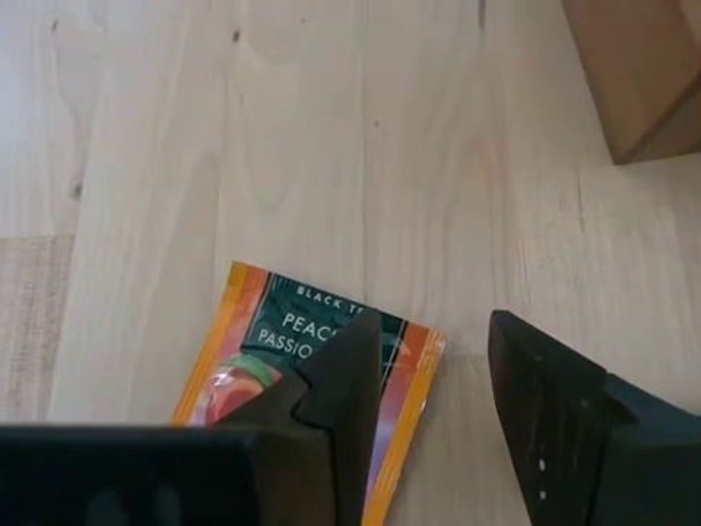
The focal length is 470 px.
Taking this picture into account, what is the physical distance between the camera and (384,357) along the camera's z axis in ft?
0.44

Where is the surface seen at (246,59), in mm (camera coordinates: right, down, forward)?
(-36, -71, 169)

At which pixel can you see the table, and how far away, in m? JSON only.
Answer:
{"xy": [219, 146], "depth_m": 0.160}

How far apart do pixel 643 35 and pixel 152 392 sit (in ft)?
0.55

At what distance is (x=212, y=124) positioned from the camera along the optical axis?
163 millimetres

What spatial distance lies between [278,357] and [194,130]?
82mm

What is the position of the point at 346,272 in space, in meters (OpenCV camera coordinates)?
(-0.001, 0.003, 0.144)

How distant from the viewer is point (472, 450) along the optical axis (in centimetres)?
12.6

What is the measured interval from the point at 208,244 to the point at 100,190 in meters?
0.04

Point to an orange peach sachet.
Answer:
[278,364]

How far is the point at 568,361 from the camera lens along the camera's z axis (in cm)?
7.6

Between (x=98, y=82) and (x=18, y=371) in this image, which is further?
(x=98, y=82)

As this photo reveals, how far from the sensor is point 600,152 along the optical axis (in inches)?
5.65

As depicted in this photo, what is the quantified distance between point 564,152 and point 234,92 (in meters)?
0.11

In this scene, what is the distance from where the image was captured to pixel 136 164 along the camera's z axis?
0.534 feet

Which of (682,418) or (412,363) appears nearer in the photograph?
(682,418)

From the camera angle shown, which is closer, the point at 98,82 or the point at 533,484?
the point at 533,484

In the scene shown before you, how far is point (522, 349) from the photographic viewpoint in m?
0.08

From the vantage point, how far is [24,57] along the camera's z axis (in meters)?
0.18
